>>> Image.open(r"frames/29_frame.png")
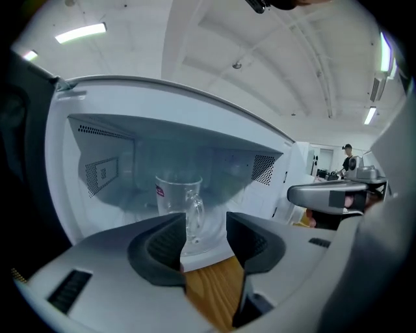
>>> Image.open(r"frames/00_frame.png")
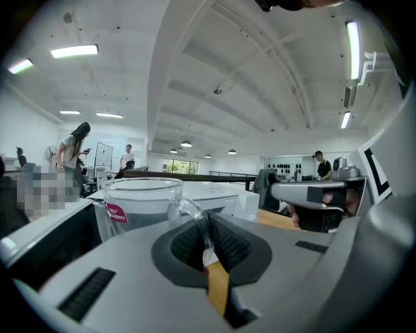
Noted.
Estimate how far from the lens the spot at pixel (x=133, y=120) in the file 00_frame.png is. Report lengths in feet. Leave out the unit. 16
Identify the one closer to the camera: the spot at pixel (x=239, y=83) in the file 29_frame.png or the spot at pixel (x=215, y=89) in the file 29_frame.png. spot at pixel (x=239, y=83) in the file 29_frame.png
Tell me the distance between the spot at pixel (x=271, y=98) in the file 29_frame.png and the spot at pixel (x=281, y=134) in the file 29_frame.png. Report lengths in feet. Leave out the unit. 19
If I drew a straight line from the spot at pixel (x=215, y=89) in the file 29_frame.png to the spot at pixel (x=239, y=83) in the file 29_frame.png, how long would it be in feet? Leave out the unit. 4
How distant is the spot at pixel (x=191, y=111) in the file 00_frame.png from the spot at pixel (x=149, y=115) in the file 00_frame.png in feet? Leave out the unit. 10
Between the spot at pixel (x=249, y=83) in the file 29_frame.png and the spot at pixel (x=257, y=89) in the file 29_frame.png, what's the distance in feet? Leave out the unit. 2
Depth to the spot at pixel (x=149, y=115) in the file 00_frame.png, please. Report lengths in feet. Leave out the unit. 6
